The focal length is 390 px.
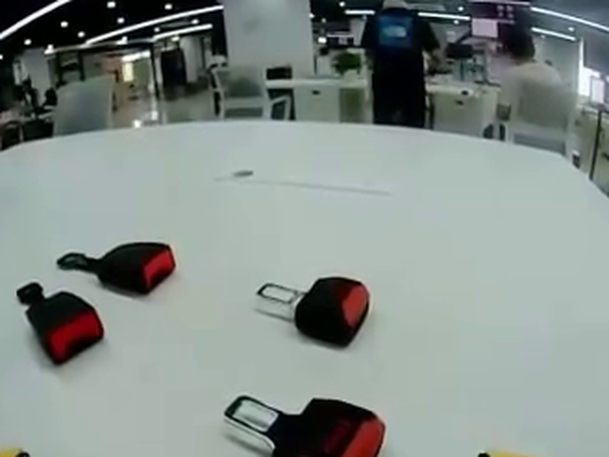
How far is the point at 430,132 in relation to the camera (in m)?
1.119

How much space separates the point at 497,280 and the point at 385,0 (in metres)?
2.980

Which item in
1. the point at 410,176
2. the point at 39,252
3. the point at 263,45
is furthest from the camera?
the point at 263,45

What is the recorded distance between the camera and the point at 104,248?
1.418 feet

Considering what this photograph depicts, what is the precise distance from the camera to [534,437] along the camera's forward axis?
7.49 inches

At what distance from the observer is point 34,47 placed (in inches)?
195.44

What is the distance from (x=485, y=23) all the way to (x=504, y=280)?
11.902 feet

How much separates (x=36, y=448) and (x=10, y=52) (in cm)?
717.3

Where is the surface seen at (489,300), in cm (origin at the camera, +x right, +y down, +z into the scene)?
(17.3, 5.9, 33.0)

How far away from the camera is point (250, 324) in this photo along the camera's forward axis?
30.0 centimetres

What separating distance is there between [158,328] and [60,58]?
271.38 inches

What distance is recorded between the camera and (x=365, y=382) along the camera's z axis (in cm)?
24.3

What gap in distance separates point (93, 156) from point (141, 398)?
38.39 inches

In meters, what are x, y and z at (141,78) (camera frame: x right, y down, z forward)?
(-2.496, -2.520, 5.652)

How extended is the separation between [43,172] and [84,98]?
1.029m

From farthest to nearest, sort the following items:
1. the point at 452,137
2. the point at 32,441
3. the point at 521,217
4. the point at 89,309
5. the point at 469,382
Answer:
the point at 452,137, the point at 521,217, the point at 89,309, the point at 469,382, the point at 32,441

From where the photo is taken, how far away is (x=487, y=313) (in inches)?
12.28

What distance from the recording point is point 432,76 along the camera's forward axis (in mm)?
3105

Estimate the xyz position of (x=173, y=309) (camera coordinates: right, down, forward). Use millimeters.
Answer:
(-112, 69, 316)

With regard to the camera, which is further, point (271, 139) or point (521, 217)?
point (271, 139)

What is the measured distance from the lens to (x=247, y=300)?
13.01 inches

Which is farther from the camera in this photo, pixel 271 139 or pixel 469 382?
pixel 271 139

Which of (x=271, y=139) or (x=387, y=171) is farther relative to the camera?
(x=271, y=139)
